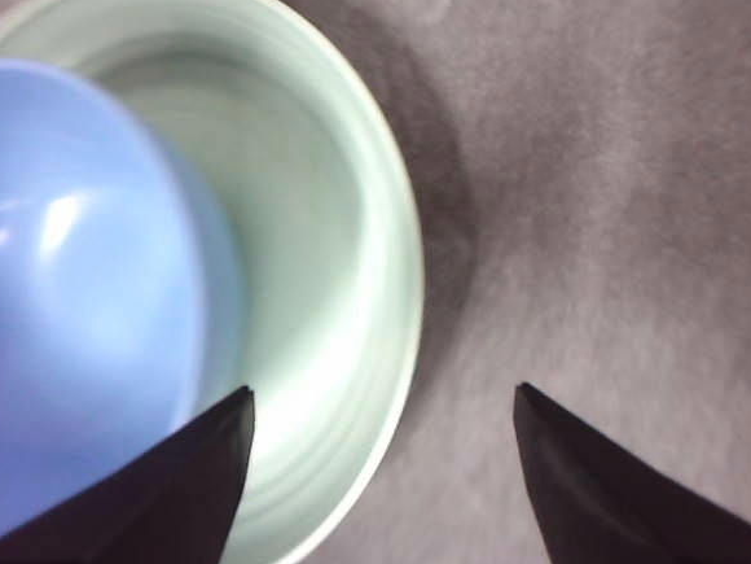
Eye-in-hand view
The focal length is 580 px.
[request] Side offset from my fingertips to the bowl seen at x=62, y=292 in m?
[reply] Left 0.120 m
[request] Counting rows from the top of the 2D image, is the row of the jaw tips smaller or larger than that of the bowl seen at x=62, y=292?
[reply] Larger
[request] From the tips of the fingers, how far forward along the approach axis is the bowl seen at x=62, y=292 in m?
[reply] ~0.096 m
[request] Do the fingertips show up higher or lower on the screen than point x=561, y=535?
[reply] Higher
